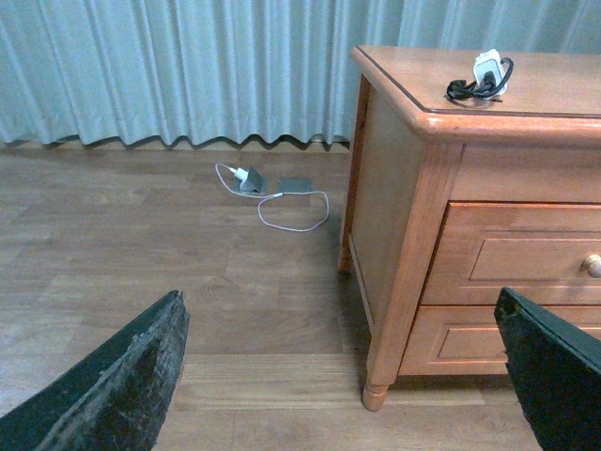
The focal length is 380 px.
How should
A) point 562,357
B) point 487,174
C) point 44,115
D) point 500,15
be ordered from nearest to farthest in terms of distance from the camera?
1. point 562,357
2. point 487,174
3. point 500,15
4. point 44,115

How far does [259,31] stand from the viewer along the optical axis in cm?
139.1

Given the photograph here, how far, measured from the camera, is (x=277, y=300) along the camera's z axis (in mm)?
872

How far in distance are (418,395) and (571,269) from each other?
0.353 meters

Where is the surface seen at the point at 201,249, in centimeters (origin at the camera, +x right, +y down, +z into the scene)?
(-27.0, 4.9, 102.2)

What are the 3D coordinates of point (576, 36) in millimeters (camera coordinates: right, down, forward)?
(991, -701, 1337)

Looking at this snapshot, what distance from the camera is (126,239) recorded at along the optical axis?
1.045 metres

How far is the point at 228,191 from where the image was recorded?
1.304 meters

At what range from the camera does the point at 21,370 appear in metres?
0.697

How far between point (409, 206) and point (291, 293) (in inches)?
21.31

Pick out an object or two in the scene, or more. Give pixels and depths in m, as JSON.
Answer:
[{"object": "small grey block", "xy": [293, 184], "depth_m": 1.368}, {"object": "charger", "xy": [485, 76], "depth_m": 0.353}]

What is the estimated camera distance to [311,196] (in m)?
1.298

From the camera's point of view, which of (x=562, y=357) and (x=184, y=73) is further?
(x=184, y=73)

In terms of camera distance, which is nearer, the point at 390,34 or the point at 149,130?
the point at 390,34

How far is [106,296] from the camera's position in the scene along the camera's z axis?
0.864 meters

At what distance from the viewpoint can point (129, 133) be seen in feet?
5.111

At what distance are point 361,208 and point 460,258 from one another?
12.52 inches

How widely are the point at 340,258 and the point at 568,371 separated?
859 millimetres
